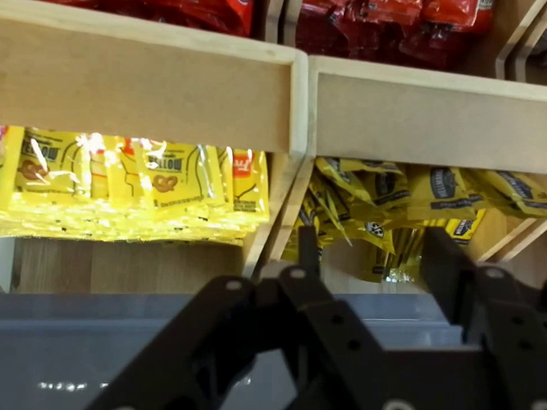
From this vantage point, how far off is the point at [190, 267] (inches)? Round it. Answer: 12
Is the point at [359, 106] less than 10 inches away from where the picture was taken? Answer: yes
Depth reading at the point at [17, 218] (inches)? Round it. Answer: 9
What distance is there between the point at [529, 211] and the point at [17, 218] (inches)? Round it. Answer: 10
